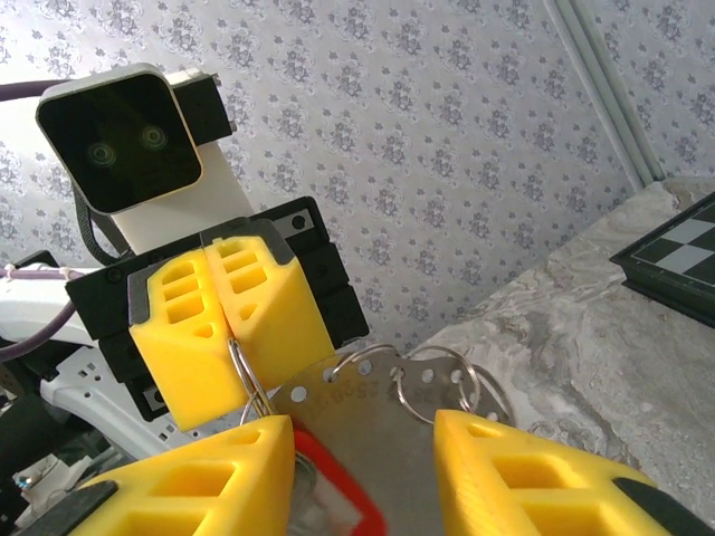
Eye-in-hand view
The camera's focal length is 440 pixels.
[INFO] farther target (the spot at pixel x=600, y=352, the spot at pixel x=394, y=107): The spot at pixel x=394, y=107
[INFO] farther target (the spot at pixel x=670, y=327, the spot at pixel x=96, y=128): The spot at pixel x=670, y=327
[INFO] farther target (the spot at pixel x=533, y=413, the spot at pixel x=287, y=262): The spot at pixel x=533, y=413
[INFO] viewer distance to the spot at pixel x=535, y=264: 80cm
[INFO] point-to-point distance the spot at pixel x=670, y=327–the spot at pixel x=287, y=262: 48cm
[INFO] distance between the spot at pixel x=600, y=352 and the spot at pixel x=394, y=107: 47cm
